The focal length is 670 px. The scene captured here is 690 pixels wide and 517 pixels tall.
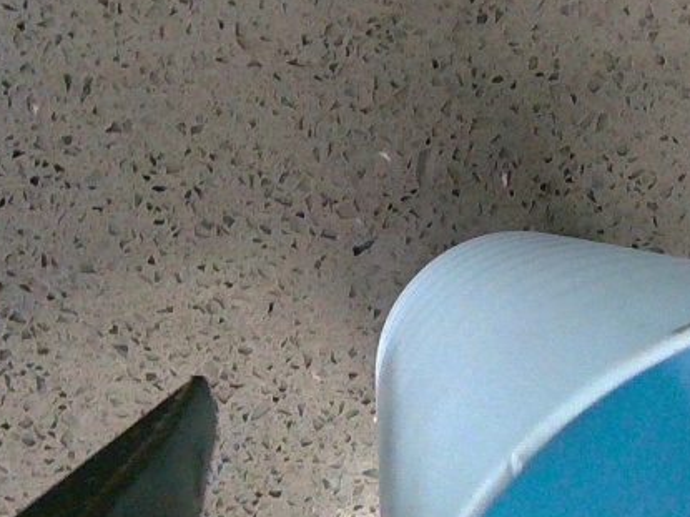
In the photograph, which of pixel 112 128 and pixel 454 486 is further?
pixel 112 128

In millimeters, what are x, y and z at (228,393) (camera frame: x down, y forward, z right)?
(30, 150, -26)

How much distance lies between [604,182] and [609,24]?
0.035 m

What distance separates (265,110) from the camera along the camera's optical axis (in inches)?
5.67

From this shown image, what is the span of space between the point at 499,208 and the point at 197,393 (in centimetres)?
8.0

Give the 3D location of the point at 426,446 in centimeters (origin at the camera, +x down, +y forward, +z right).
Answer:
(2.2, 7.6, 0.9)

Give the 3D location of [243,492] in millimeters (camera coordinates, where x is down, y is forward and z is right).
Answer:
(53, 152, -23)

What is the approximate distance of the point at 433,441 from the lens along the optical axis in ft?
0.247

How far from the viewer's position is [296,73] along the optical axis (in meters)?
0.143

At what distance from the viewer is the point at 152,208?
14.6 cm

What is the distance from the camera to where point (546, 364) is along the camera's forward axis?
0.069 meters

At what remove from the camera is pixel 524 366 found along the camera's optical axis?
0.072m

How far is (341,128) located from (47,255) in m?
0.068

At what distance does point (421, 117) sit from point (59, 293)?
8.7 cm

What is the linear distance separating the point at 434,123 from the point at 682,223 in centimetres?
6.2

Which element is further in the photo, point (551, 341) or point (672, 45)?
point (672, 45)

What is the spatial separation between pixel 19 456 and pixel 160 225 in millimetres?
60

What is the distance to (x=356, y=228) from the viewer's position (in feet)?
0.481

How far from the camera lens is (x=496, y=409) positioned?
68mm

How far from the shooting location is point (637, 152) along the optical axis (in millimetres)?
145

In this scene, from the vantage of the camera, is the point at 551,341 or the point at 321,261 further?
the point at 321,261
